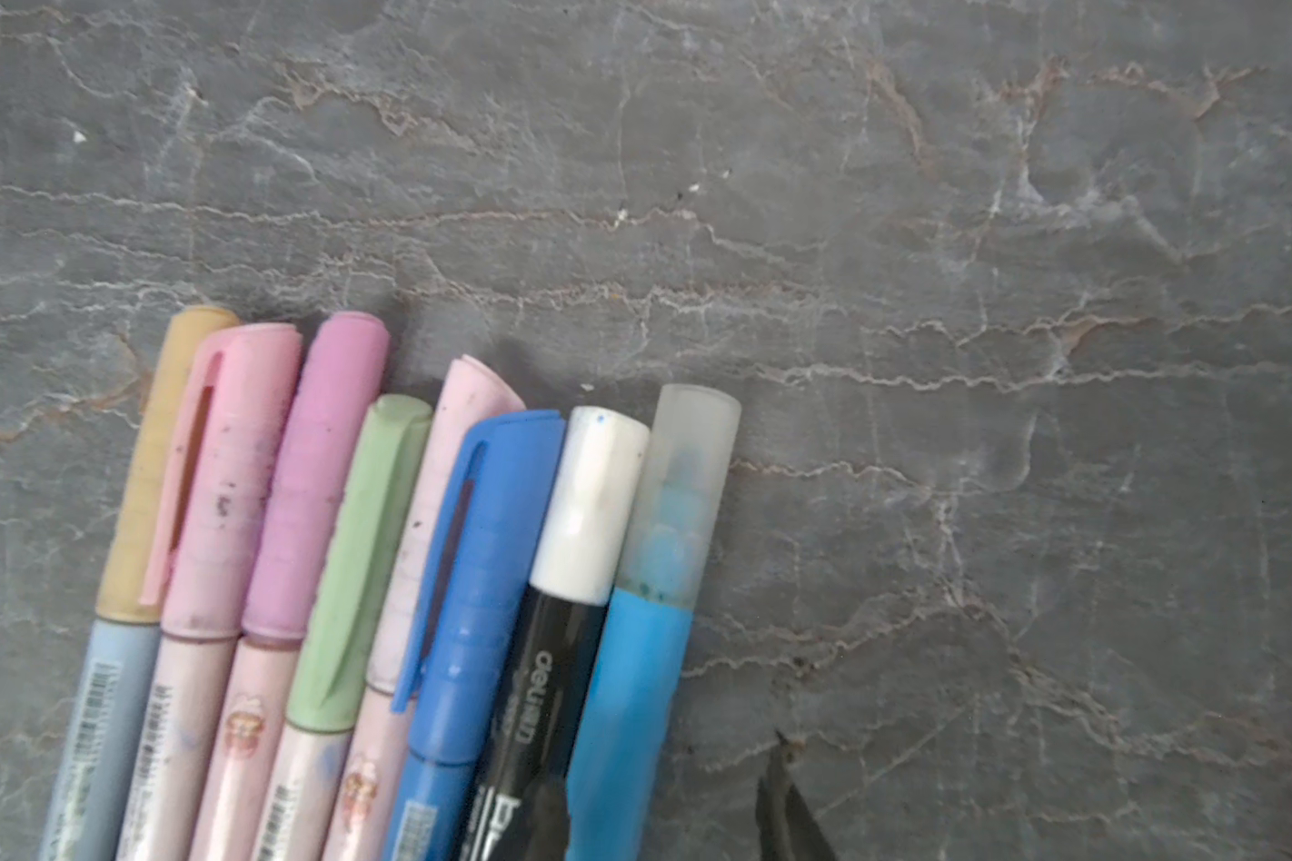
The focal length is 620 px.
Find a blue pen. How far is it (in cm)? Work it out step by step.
Location: (502, 477)
Opposite edges: (394, 704), (487, 728)
Span in the image = sqrt((487 - 394)^2 + (728 - 704)^2) = 96 px
True span ≈ 1.7 cm
Distance = focal length * true span / span in the image = 620 * 1.7 / 96 = 11.0 cm
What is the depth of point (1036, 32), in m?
0.126
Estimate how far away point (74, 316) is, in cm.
13.8
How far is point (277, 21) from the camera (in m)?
0.143
